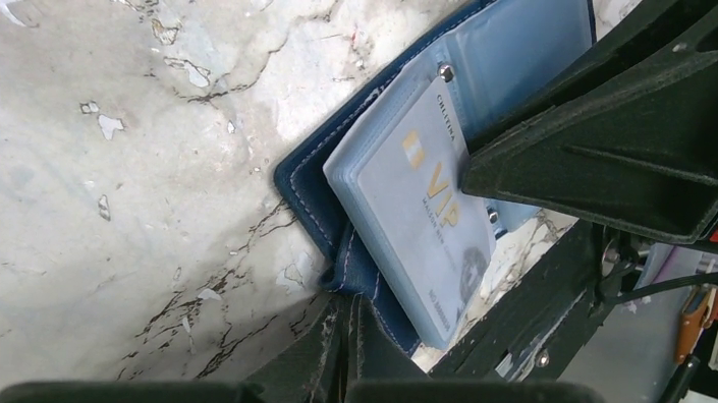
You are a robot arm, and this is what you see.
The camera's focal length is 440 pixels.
the card holder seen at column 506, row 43 forward separation from the gripper tips along the gripper's pointing direction:
0.086 metres
the card holder left/right of gripper:
right
